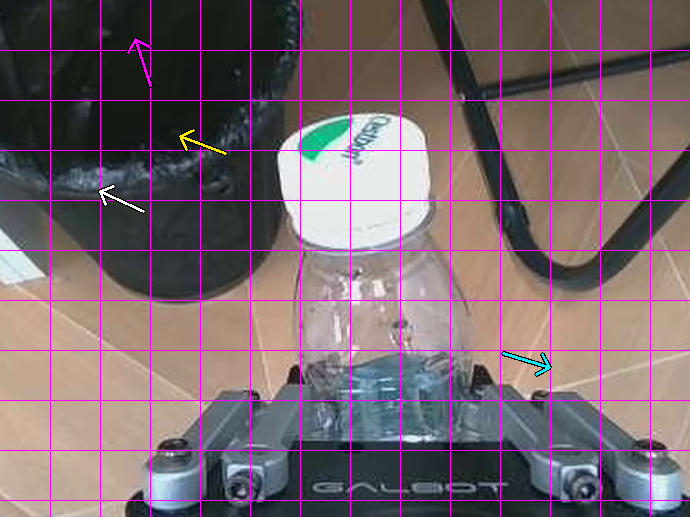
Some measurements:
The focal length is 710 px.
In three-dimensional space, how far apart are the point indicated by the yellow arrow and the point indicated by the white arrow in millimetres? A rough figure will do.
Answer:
327
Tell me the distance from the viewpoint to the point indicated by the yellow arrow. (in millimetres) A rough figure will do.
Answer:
731
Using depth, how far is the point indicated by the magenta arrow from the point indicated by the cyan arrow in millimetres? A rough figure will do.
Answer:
474
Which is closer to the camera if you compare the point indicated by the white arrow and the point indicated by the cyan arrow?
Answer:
point indicated by the white arrow
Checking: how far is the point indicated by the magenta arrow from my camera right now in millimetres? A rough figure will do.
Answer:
592
